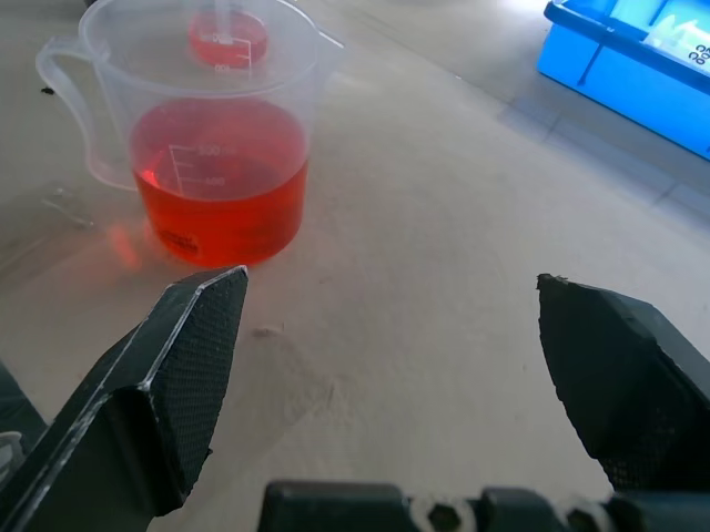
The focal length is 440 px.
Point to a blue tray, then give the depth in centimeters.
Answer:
[632, 68], 35.2 centimeters

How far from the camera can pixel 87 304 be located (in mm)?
190

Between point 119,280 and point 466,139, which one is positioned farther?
point 466,139

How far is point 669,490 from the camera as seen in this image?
0.202 ft

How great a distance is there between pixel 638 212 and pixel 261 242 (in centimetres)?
25.0

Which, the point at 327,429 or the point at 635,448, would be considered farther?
the point at 327,429

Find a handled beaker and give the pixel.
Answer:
(210, 143)

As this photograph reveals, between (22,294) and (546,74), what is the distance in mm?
422

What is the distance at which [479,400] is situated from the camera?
186 mm

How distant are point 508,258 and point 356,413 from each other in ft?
0.42

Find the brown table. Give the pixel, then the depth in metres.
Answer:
(445, 222), 0.259 metres

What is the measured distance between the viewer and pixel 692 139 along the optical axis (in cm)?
34.2

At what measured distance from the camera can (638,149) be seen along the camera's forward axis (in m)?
0.34

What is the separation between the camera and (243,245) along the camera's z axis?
0.20 metres

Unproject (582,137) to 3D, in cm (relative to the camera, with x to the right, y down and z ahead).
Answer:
(18.4, -9.8, 33.8)

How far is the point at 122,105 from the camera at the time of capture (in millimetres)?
154

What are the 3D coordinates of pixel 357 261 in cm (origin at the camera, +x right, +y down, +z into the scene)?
(0.6, -0.2, 23.0)

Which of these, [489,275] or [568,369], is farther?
[489,275]

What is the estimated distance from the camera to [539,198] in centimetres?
28.4
